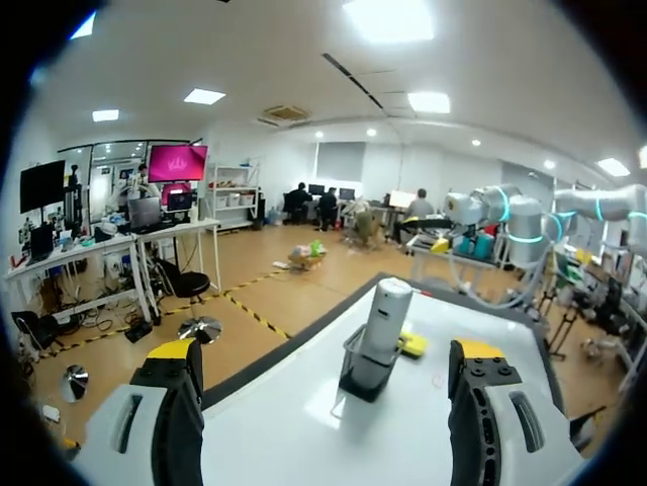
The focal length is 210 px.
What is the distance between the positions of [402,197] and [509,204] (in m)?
4.415

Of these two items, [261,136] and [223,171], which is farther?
[261,136]

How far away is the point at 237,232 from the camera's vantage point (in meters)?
4.498

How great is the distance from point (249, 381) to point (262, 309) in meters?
1.638

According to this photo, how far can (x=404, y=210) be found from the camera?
14.921ft

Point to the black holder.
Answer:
(361, 378)

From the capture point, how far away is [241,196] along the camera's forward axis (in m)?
4.500

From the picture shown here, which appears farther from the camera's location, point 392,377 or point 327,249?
point 327,249

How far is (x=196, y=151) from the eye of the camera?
165.4 cm

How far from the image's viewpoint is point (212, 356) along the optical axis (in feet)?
3.842

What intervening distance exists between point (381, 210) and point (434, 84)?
313.8 centimetres

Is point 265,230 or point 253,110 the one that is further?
point 265,230

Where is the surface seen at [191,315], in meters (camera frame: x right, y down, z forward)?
(-1.201, 0.568, 1.537)

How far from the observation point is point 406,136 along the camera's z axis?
405.5 centimetres

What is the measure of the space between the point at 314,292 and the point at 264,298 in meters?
0.545

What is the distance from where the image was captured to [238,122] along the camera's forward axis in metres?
4.018

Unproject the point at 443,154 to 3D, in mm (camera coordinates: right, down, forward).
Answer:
(2576, -2160, 3965)

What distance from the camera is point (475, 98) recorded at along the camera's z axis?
179.0cm
